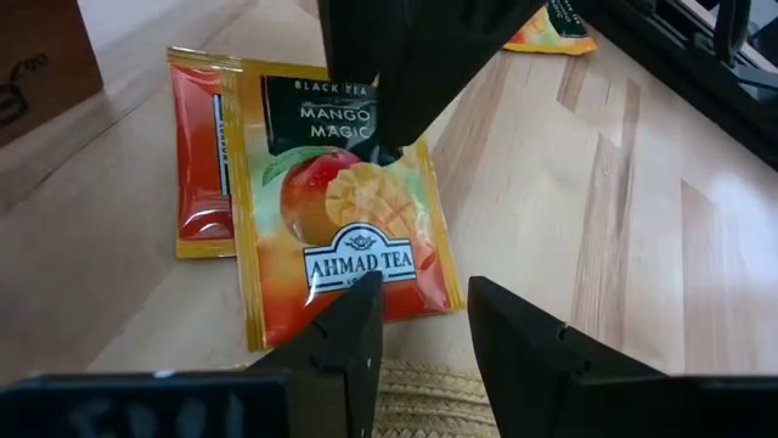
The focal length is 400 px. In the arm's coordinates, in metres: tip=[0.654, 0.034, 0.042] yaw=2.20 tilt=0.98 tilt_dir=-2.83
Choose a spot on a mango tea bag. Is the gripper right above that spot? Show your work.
Mango tea bag: pixel (342, 237)
Where the gripper would land: (416, 300)
Offset right in the image ~ -0.025 m
Offset up in the image ~ 0.013 m
Image right, in the arm's axes = (cos(yaw), sin(yaw)) = (cos(2.20), sin(2.20)) = (-0.589, 0.808)
Image up, in the arm's axes = (-sin(yaw), cos(yaw)) = (-0.808, -0.589)
Move = offset right * image right + offset up * image up = -0.025 * (-0.589, 0.808) + 0.013 * (-0.808, -0.589) = (0.004, -0.028) m
New position = tip + move = (0.654, 0.034) + (0.004, -0.028) = (0.658, 0.006) m
Distance to move = sqrt(0.004**2 + (-0.028)**2) = 0.028 m
Lined up (within 0.02 m)? 0.028 >= 0.02, so no
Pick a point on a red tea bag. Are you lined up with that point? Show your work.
Red tea bag: pixel (201, 164)
Where the gripper would land: (416, 300)
Offset right in the image ~ -0.065 m
Offset up in the image ~ 0.028 m
Image right, in the arm's axes = (cos(yaw), sin(yaw)) = (cos(2.20), sin(2.20)) = (-0.589, 0.808)
Image up, in the arm's axes = (-sin(yaw), cos(yaw)) = (-0.808, -0.589)
Move = offset right * image right + offset up * image up = -0.065 * (-0.589, 0.808) + 0.028 * (-0.808, -0.589) = (0.016, -0.069) m
New position = tip + move = (0.654, 0.034) + (0.016, -0.069) = (0.670, -0.035) m
Distance to move = sqrt(0.016**2 + (-0.069)**2) = 0.071 m
Lined up (within 0.02 m)? 0.071 >= 0.02, so no
